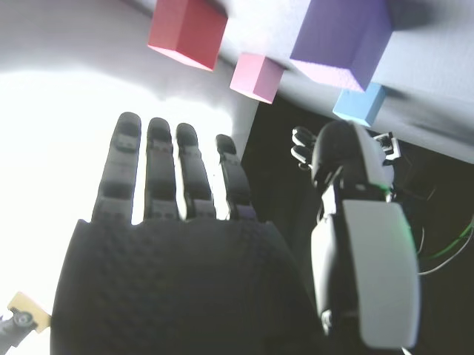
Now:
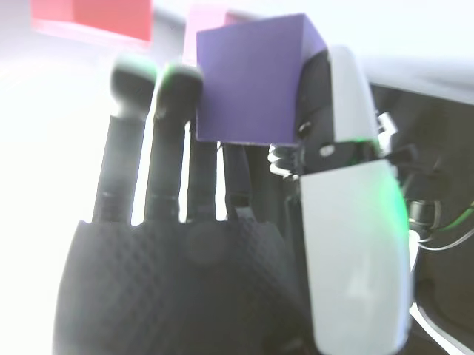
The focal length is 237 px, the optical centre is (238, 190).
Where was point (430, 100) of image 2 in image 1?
[433, 155]
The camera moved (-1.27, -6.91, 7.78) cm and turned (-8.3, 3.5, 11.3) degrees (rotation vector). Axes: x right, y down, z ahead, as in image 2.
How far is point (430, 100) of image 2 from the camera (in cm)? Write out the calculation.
Same point in image 1: (433, 155)
Lens distortion: too large to triangulate
Depth by eye ≈ 60.2 cm
